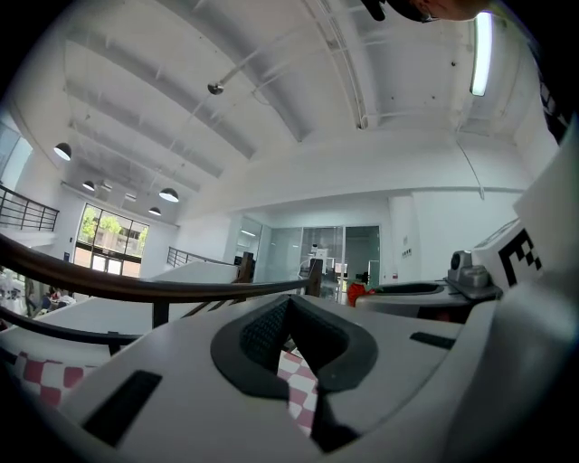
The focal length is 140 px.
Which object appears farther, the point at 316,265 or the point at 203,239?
the point at 203,239

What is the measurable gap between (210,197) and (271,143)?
8.589 ft

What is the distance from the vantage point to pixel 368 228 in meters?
3.345

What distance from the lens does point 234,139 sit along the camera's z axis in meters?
2.784

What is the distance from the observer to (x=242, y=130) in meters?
2.565

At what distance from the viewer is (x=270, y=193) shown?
252.5 cm

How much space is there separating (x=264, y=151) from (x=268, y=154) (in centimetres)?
19.2

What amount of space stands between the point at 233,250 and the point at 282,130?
9.938 feet

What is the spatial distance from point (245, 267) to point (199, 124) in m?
3.309

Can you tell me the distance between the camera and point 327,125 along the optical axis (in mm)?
2147

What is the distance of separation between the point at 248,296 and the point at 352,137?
2680 mm

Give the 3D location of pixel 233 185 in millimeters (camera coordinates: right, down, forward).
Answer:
(-1464, -1184, 3393)

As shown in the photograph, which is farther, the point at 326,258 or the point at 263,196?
the point at 326,258

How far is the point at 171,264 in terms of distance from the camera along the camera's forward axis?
5035 mm

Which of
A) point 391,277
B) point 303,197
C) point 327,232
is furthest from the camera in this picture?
point 327,232

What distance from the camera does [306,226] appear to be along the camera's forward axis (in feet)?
13.604

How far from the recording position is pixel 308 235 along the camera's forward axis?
13.450ft

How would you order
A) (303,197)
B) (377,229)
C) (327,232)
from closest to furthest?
(303,197)
(377,229)
(327,232)

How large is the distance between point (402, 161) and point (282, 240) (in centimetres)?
377.7

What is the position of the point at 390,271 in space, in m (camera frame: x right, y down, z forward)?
(2.222, 0.913, 2.522)

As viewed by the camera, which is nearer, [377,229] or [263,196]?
[263,196]

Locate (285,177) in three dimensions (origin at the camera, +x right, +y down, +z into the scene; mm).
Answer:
(-66, -988, 2460)

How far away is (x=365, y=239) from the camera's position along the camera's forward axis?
3.801 m
